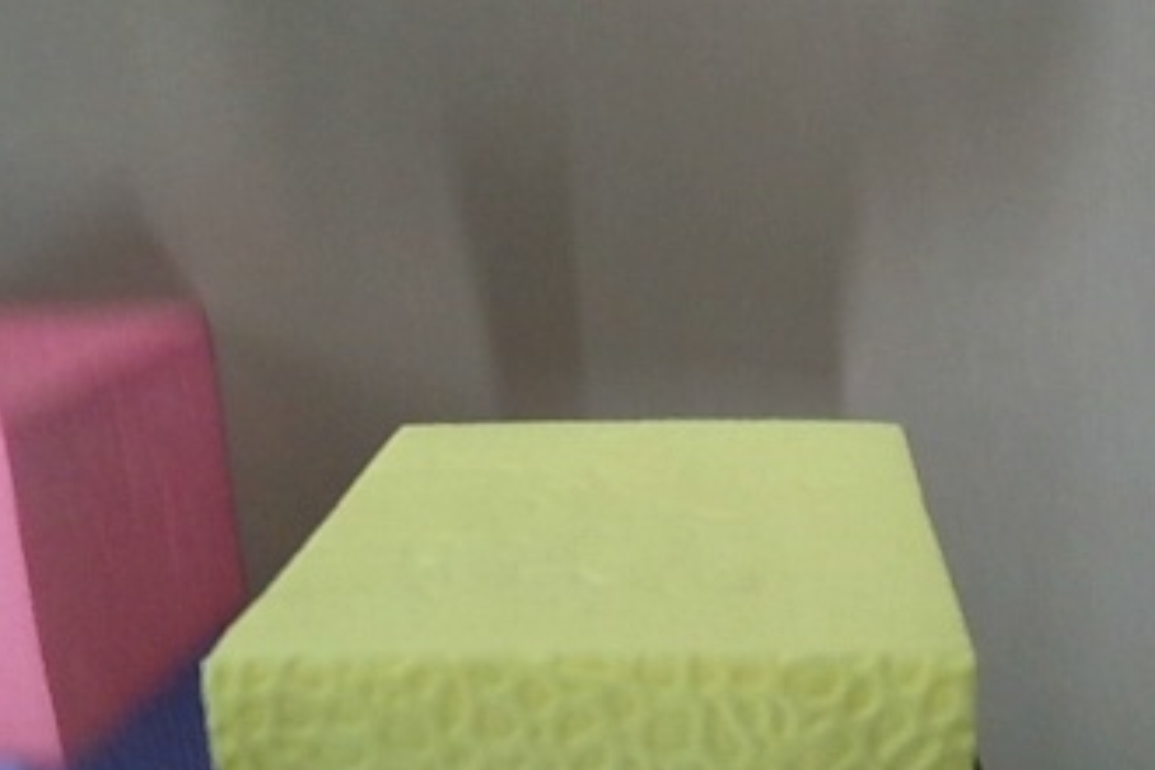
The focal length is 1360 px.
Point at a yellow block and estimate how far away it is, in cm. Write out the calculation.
Position in the image: (593, 719)
Opposite edges: (215, 754), (971, 754)
Size in the image = 971 - 215 = 756 px
Actual size: about 5.9 cm
Distance = focal length * actual size / size in the image = 1360 * 5.9 / 756 = 10.6 cm
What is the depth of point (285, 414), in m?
0.260
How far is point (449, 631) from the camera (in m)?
0.107
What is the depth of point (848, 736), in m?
0.103
